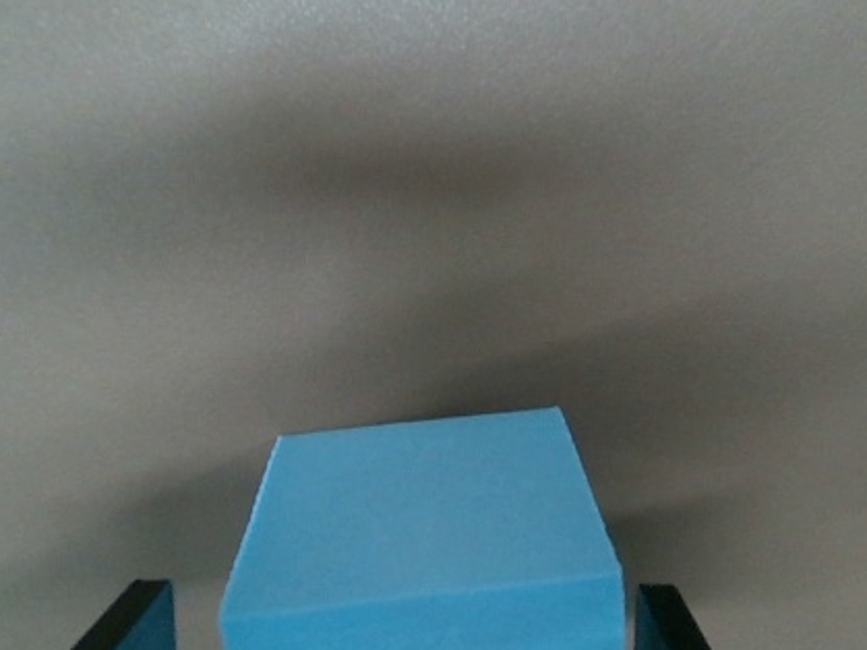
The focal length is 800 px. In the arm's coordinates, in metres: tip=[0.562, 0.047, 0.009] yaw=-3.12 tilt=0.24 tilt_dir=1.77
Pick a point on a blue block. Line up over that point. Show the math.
Blue block: at (421, 622)
Spot straight below the gripper: (407, 602)
Gap right in the image ≈ 0.004 m
Gap up in the image ≈ 0.027 m, ignoring height (the point only appears below the landing spot because of the viewpoint)
Image right, in the arm's axes = (cos(yaw), sin(yaw)) = (cos(-3.12), sin(-3.12)) = (-1.000, -0.022)
Image up, in the arm's axes = (-sin(yaw), cos(yaw)) = (0.022, -1.000)
Move = gap right × image right + gap up × image up = 0.004 × (-1.000, -0.022) + 0.027 × (0.022, -1.000) = (-0.003, -0.027) m
Goal = tip + move = (0.562, 0.047) + (-0.003, -0.027) = (0.559, 0.020) m
Length of the move = √((-0.003)² + (-0.027)²) = 0.027 m
Already lined up (within 0.02 m)? 0.027 ≥ 0.02, so no
